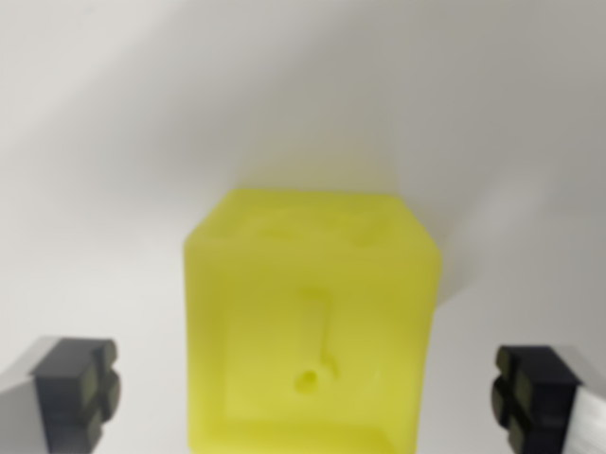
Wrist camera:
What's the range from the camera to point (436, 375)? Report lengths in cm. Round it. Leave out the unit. 17
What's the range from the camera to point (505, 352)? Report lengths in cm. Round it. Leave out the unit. 11
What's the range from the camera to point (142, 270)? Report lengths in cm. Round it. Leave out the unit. 16
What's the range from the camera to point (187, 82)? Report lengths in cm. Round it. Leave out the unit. 14
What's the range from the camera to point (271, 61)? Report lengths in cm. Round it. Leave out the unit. 14
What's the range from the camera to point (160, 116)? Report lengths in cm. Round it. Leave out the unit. 14
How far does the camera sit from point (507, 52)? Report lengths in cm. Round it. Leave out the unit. 14
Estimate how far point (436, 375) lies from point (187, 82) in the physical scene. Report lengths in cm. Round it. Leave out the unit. 13
